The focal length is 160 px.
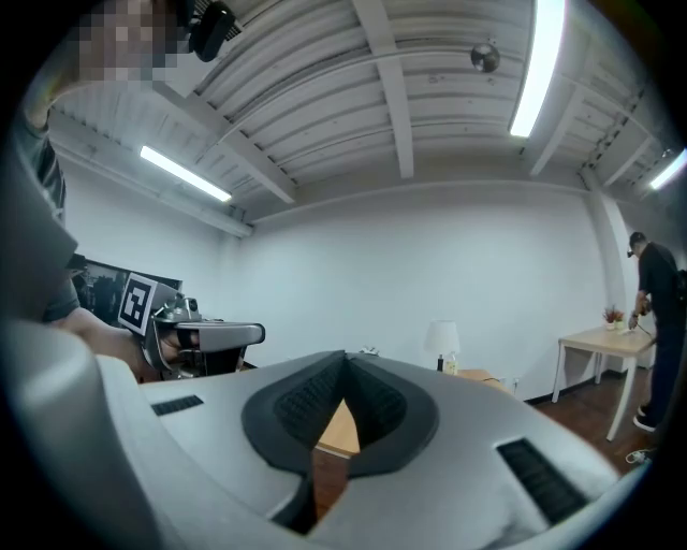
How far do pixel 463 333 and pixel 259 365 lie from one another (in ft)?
8.927

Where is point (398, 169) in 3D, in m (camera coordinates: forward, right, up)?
(1.659, 0.648, 1.183)

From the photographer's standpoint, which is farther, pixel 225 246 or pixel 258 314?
pixel 225 246

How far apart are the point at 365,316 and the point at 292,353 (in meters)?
1.122

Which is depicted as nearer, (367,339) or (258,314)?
(367,339)

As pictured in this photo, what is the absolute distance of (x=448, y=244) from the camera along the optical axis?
1.440 m

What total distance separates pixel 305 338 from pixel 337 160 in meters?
2.242

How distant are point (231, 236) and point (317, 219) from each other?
187.9cm

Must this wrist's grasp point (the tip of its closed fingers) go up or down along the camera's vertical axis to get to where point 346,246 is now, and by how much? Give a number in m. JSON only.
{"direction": "up", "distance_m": 0.337}

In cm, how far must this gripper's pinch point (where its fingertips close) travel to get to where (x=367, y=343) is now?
167.9

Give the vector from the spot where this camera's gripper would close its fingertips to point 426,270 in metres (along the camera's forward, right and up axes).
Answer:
(1.387, 0.829, 0.058)

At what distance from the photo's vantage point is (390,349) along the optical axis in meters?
1.506

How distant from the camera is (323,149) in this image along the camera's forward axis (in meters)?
1.616

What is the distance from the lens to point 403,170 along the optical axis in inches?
60.24

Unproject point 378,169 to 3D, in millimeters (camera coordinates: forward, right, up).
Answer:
(1772, 430, 1239)

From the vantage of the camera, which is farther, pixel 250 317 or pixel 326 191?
pixel 250 317

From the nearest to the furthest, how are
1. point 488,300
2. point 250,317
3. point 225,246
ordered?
point 488,300, point 250,317, point 225,246

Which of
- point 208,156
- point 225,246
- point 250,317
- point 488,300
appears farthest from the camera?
point 225,246

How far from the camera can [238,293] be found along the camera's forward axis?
2582 mm

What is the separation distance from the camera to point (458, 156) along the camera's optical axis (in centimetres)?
137.2

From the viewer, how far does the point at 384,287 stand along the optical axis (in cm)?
163.8

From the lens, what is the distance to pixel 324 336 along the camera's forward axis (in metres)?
1.806

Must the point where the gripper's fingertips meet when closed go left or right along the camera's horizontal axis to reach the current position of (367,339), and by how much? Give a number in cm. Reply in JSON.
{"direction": "right", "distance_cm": 26.3}

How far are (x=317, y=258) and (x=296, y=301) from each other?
0.619 metres

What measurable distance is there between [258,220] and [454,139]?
3007 millimetres

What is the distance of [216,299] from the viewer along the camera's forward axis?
2.632 m

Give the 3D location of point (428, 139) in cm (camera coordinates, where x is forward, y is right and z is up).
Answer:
(131.2, 90.3, 138.7)
